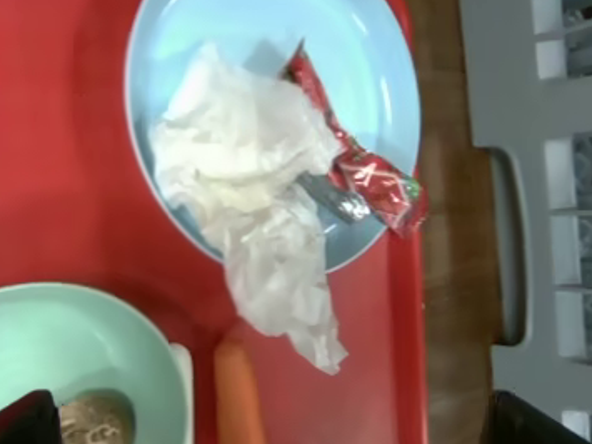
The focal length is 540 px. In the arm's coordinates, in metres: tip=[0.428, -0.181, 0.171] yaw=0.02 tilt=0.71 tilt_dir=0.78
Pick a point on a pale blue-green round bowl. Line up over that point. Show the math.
Pale blue-green round bowl: pixel (50, 336)
Where the gripper would land: (83, 309)
Error right in the picture ≈ -0.008 m
Error up in the picture ≈ -0.014 m
Picture right, in the arm's axes = (cos(yaw), sin(yaw)) = (cos(0.02), sin(0.02)) = (1.000, 0.020)
Picture up, in the arm's axes = (-sin(yaw), cos(yaw)) = (-0.020, 1.000)
Move = error right * picture right + error up * picture up = -0.008 * (1.000, 0.020) + (-0.014) * (-0.020, 1.000) = (-0.008, -0.014) m
Goal = tip + move = (0.428, -0.181) + (-0.008, -0.014) = (0.420, -0.195) m
Distance to move = sqrt((-0.008)^2 + (-0.014)^2) = 0.016 m
Lined up before the move (within 0.02 m)? 0.016 < 0.02, so yes
